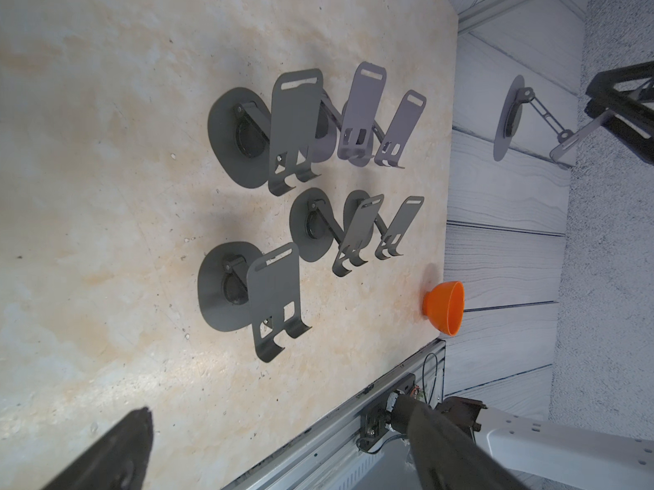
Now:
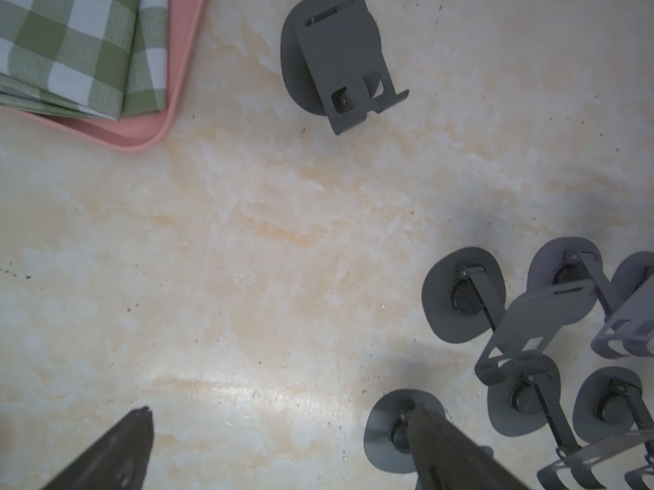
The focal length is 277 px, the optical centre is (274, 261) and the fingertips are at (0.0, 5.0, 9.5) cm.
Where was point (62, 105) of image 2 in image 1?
out of view
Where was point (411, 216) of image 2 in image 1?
[171, 45]
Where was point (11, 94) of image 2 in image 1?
out of view
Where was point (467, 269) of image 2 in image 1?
[242, 105]
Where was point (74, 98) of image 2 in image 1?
out of view
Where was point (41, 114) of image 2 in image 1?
out of view
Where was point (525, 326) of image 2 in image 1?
[291, 128]
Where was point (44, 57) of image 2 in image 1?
out of view
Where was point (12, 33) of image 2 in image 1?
out of view
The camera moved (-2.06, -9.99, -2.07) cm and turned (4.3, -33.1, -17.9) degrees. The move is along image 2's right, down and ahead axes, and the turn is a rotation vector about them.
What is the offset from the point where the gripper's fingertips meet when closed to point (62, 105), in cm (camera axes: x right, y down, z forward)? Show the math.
Same point in image 1: out of view, so can't triangulate
Estimated depth ≈ 18.8 cm
Right of the camera ≈ -14.5 cm
Down from the camera ≈ -10.0 cm
From the fingertips = (right, down, depth) - fingertips = (-14.5, -10.0, 18.8) - (0.0, 5.0, 9.5) = (-14.5, -15.0, 9.3) cm
Would the fingertips close on that exact spot? no
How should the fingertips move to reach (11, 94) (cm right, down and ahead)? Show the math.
Same point in image 1: out of view, so can't triangulate
Estimated depth ≈ 18.1 cm
Right of the camera ≈ -17.2 cm
Down from the camera ≈ -10.2 cm
From the fingertips = (right, down, depth) - fingertips = (-17.2, -10.2, 18.1) - (0.0, 5.0, 9.5) = (-17.2, -15.2, 8.6) cm
Would the fingertips close on that exact spot? no
